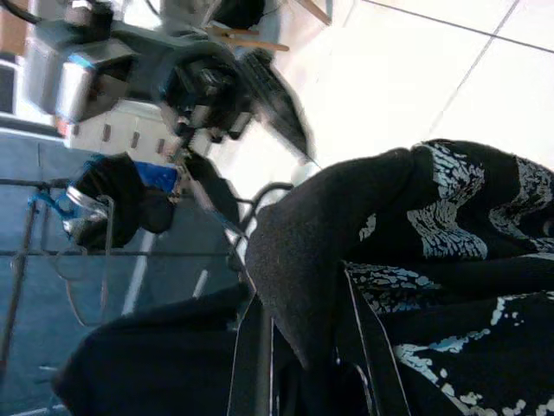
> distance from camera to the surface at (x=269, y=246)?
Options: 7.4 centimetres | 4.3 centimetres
7.4 centimetres
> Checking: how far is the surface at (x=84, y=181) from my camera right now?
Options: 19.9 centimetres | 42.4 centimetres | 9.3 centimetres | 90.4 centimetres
90.4 centimetres
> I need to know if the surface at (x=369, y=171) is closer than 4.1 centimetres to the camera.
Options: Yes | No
No
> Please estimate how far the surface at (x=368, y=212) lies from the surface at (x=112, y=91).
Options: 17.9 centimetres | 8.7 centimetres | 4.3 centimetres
17.9 centimetres
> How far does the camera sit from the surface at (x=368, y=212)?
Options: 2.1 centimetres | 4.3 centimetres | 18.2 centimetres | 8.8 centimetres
8.8 centimetres
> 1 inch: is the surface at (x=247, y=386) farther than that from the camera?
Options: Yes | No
Yes
